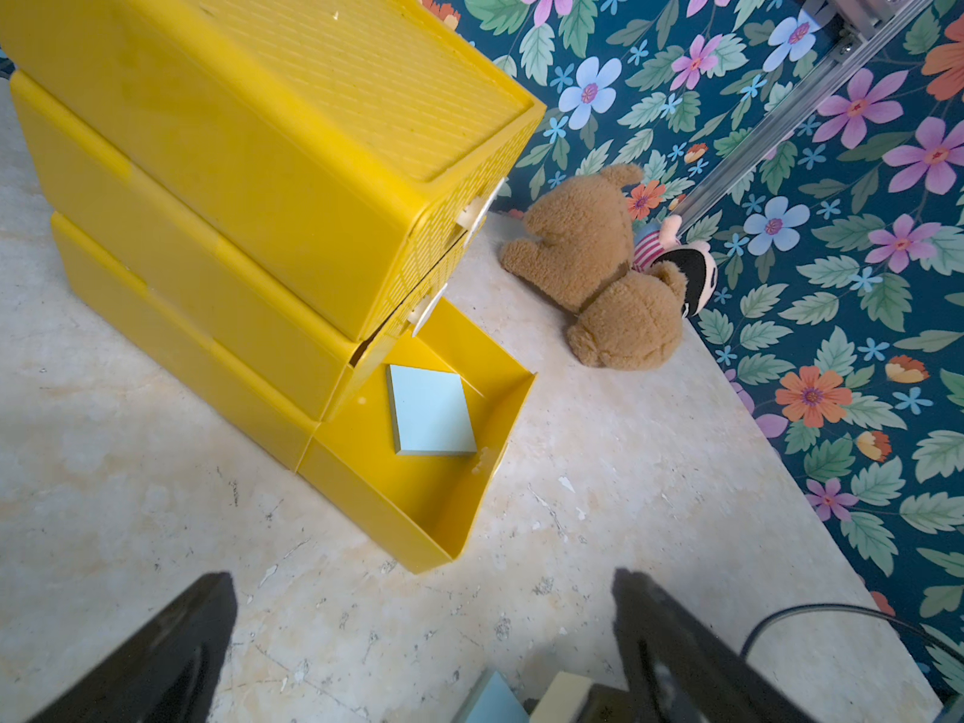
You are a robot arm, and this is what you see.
Q: What depth direction, closer to the camera or farther from it, takes the light blue sticky note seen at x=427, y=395 to the drawer seen at x=338, y=144?
A: closer
Q: down or up in the image to bring the gripper closer to the drawer seen at x=338, y=144?
A: up
Q: I need the image direction: is the drawer seen at x=338, y=144 up or down from the light blue sticky note in this shot?
A: up
Q: Which way — left or right — should the gripper slide to line up with the drawer seen at x=338, y=144?
A: left
